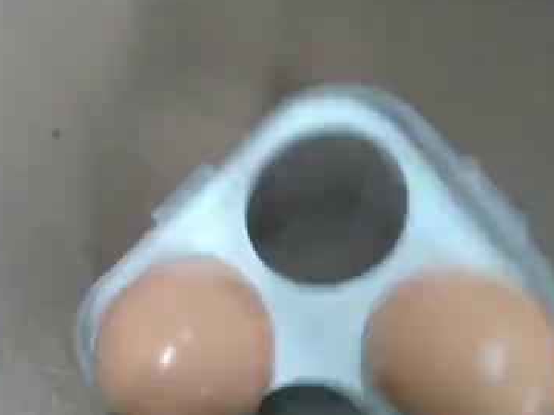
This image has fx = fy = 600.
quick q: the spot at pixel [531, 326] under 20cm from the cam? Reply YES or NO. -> YES.
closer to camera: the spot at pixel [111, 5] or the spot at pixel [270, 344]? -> The spot at pixel [270, 344].
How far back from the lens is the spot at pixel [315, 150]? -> 17cm.
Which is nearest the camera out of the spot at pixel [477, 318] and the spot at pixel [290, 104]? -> The spot at pixel [477, 318].
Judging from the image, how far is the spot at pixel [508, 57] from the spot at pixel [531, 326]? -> 9cm.
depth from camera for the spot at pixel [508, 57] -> 18cm.
